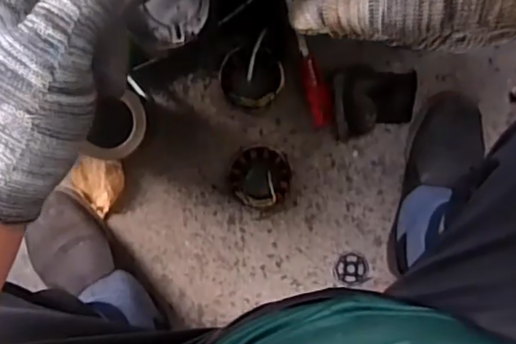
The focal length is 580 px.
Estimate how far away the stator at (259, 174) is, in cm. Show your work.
Edges: (259, 145), (259, 211)
Actual span ≈ 9.1 cm
Span in pixels = 211 − 145 = 66 px
Distance from the camera = focal length × actual span ÷ span in pixels = 580 × 9.1 ÷ 66 = 80.0 cm
